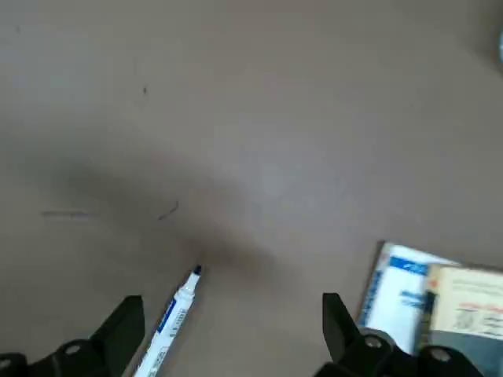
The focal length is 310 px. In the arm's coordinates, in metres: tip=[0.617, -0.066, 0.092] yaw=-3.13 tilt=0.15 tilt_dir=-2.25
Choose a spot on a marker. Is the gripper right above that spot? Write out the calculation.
Marker: pixel (174, 317)
Going straight down, the gripper lands at: (231, 258)
Gap right in the image ≈ -0.044 m
Gap up in the image ≈ -0.041 m
Image right, in the arm's axes = (cos(yaw), sin(yaw)) = (cos(-3.13), sin(-3.13)) = (-1.000, -0.012)
Image up, in the arm's axes = (-sin(yaw), cos(yaw)) = (0.012, -1.000)
Move = gap right · image right + gap up · image up = -0.044 · (-1.000, -0.012) + (-0.041) · (0.012, -1.000) = (0.044, 0.042) m
New position = tip + move = (0.617, -0.066) + (0.044, 0.042) = (0.661, -0.024) m
Distance to move = √(0.044² + 0.042²) = 0.061 m
Lined up (within 0.02 m)? 0.061 ≥ 0.02, so no
